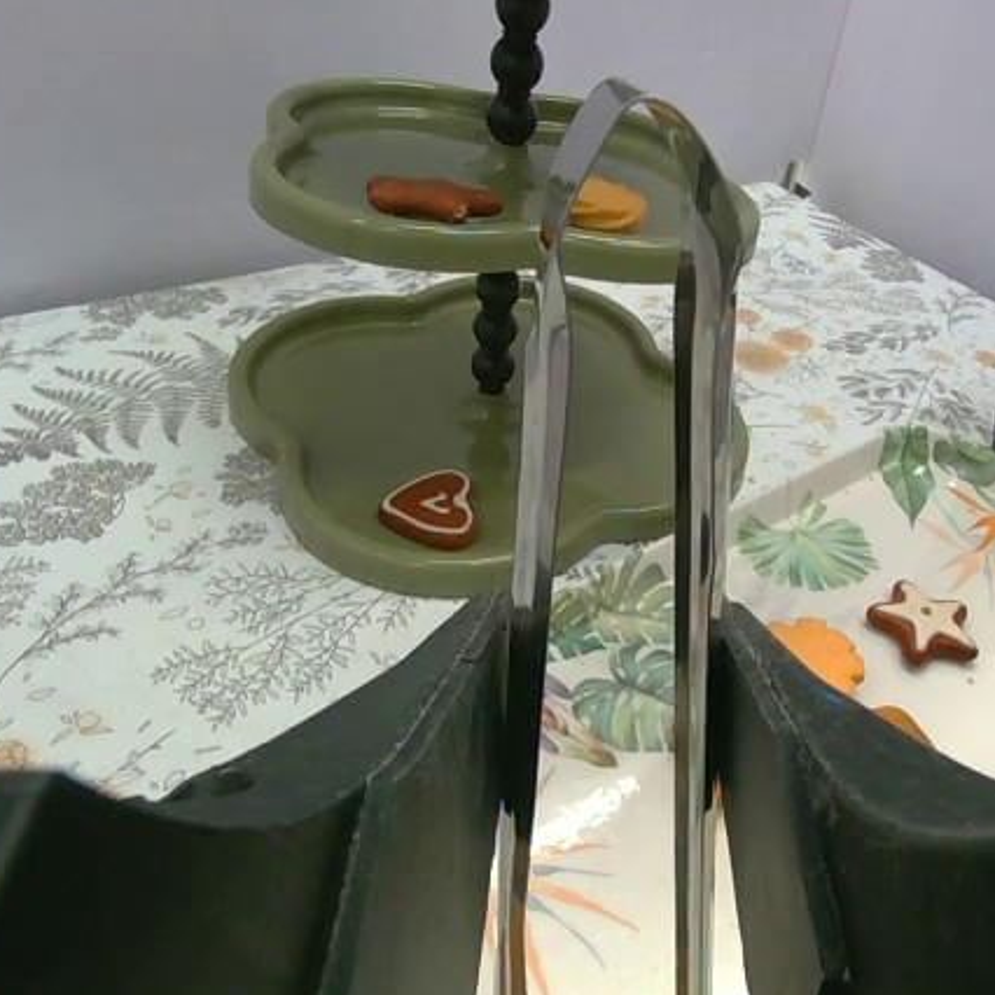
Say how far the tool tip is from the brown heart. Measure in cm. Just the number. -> 29.1
